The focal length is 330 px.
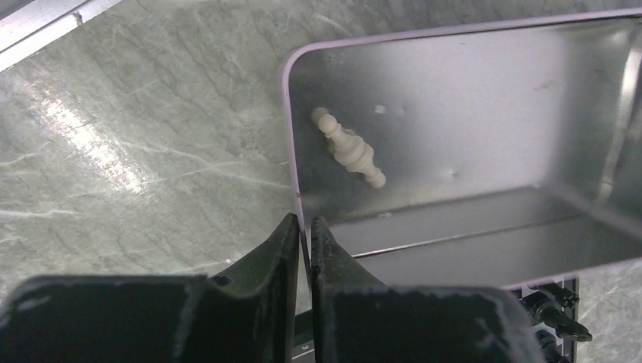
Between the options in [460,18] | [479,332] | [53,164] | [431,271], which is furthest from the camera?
[431,271]

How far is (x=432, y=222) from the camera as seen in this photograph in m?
0.189

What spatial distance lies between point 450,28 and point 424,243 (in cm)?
11.4

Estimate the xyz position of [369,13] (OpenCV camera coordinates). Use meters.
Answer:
(0.023, -0.079, 0.152)

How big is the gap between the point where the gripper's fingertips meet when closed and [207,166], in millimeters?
55

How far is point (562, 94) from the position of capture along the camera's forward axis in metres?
0.183

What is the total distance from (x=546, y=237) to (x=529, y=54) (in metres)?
0.104

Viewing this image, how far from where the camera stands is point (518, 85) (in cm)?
17.7

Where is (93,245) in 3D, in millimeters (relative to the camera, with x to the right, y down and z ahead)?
(-110, 30, 157)

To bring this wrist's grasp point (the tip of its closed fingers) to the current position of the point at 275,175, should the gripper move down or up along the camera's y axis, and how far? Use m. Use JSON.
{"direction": "up", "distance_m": 0.022}

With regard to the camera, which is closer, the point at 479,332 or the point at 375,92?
the point at 479,332

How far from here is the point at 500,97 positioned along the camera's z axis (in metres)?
0.177

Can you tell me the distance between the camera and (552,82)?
180 millimetres

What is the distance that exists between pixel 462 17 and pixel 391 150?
74 millimetres

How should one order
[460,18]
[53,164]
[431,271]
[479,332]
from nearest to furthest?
1. [479,332]
2. [53,164]
3. [460,18]
4. [431,271]

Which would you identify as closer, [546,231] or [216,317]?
[216,317]

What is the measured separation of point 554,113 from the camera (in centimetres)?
18.6

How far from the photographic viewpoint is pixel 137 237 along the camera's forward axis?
0.161 m

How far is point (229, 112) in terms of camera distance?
15.2cm

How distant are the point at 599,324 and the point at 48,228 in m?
0.398

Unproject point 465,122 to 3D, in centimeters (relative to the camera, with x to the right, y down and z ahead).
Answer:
(7.9, -3.3, 17.7)

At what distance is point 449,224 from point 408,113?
7.0 centimetres

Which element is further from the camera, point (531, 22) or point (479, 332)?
point (531, 22)

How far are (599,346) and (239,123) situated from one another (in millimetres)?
359

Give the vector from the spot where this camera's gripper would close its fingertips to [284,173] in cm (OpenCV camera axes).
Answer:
(-1.2, -2.3, 1.8)

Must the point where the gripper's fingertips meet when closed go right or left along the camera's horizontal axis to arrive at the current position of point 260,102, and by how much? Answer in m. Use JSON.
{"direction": "left", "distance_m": 0.022}

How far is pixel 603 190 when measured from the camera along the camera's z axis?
196 mm
